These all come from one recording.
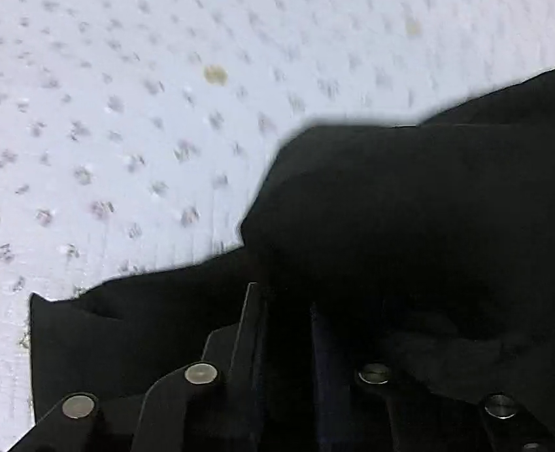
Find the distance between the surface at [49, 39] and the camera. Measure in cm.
~30.1 cm
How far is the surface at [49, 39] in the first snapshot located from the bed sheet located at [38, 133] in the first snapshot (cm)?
~11.1 cm
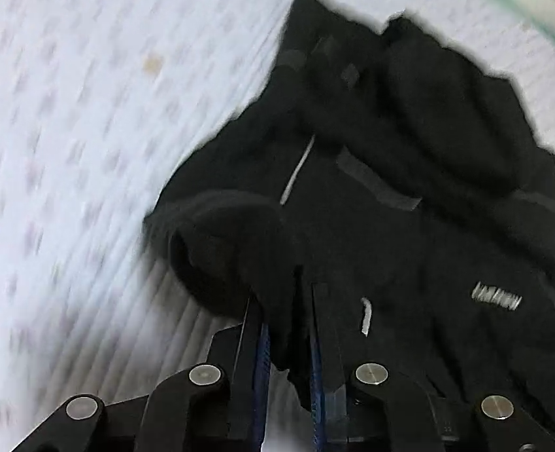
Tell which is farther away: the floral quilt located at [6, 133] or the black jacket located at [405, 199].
The black jacket
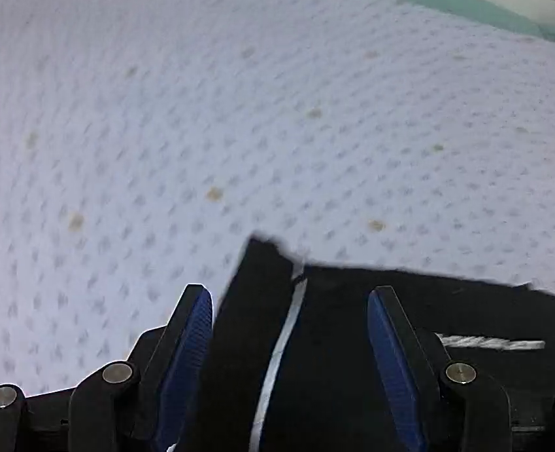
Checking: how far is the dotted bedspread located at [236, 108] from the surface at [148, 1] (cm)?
~40.5 cm
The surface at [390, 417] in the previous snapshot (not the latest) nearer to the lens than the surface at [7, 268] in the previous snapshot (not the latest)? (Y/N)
Y
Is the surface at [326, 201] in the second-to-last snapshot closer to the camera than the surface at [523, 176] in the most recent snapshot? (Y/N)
Y
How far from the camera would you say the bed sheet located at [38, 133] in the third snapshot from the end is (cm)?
~26.2 cm
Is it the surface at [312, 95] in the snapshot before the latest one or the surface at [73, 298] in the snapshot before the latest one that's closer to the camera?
The surface at [73, 298] in the snapshot before the latest one
